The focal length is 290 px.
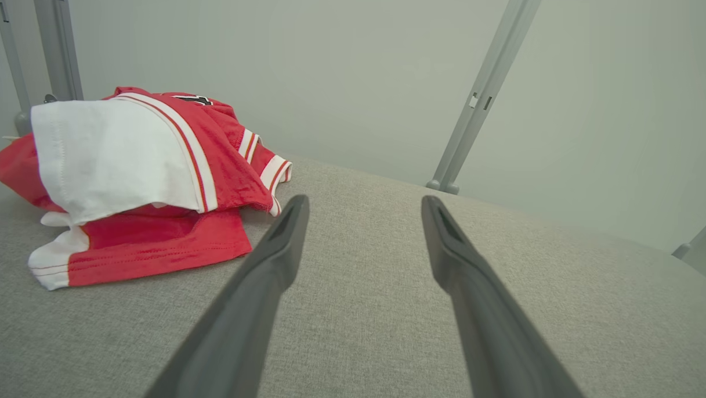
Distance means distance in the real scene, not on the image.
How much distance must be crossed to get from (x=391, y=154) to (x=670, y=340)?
588 mm

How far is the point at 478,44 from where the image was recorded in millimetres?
596

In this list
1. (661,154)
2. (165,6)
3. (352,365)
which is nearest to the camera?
(352,365)

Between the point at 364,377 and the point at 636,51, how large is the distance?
0.826m

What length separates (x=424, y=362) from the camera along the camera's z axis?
217mm

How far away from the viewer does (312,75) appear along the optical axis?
2.094ft

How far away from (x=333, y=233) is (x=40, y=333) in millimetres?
228

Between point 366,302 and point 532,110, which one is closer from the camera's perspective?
point 366,302

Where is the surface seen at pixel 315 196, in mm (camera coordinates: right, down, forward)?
(-47, -3, 359)

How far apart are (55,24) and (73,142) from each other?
61.8 centimetres

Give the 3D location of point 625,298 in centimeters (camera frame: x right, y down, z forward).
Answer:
(34.1, 12.6, 34.3)

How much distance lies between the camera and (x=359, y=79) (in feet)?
2.113

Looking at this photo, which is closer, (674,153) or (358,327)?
(358,327)

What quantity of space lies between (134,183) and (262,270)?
0.189 meters

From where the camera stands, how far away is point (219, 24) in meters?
0.572

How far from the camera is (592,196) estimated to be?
0.776 meters

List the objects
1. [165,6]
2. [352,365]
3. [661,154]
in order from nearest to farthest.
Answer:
[352,365] → [165,6] → [661,154]

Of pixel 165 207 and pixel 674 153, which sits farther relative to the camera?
pixel 674 153

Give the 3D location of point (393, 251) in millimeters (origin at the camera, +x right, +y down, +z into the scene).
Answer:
(43, 56, 306)

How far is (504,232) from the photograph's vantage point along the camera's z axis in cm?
39.2

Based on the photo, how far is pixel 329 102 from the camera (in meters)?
0.674

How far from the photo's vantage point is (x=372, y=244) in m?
0.309

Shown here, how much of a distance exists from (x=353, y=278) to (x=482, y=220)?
236 millimetres
